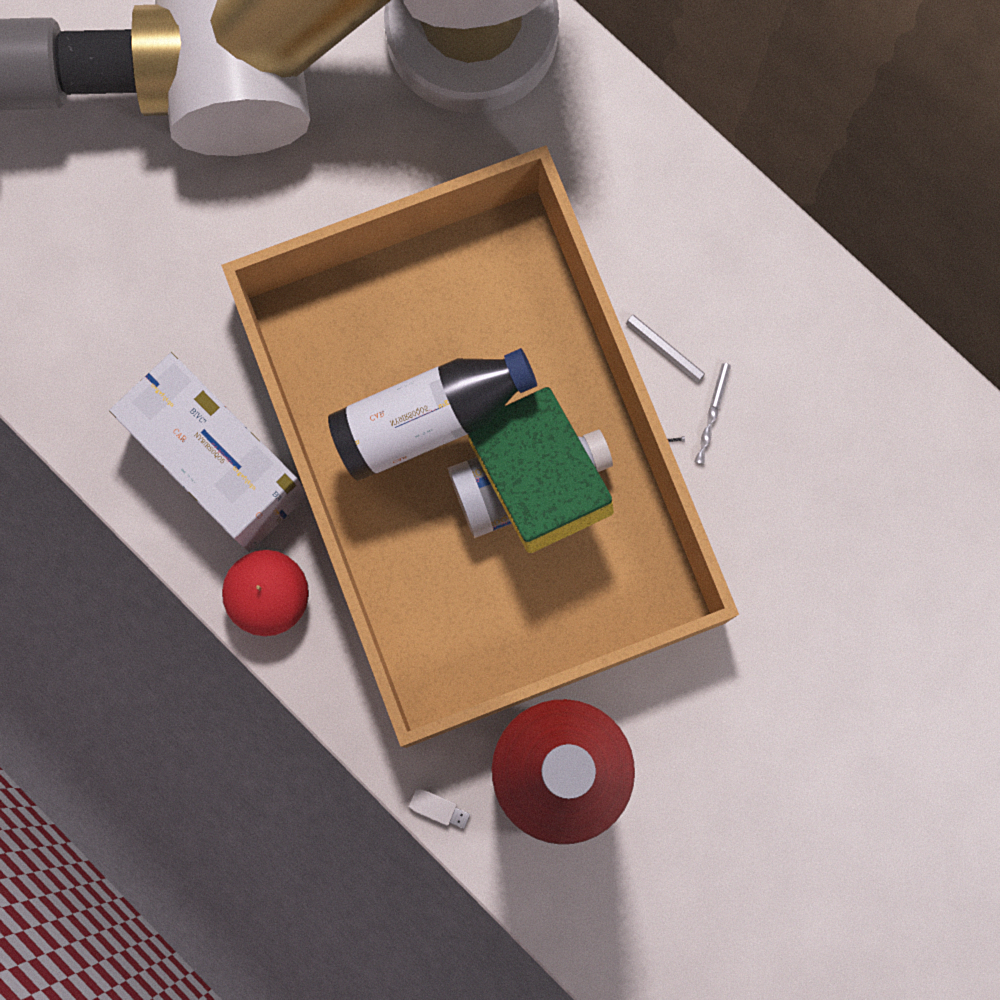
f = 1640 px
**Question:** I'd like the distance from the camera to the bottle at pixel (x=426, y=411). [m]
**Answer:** roughly 1.16 m

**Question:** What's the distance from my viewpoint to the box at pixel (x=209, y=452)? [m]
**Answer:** roughly 1.19 m

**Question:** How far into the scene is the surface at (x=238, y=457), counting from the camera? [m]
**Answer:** roughly 1.19 m

